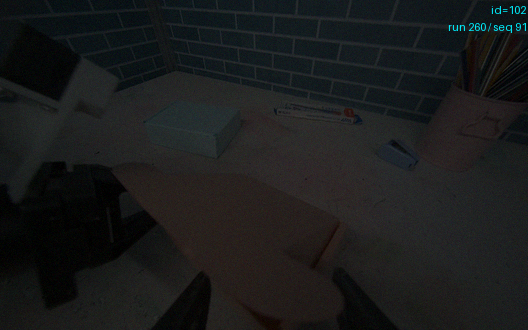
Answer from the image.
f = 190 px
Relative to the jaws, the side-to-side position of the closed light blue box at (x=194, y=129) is 13.0 centimeters left.
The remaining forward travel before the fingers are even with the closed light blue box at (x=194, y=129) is 27.1 centimeters.
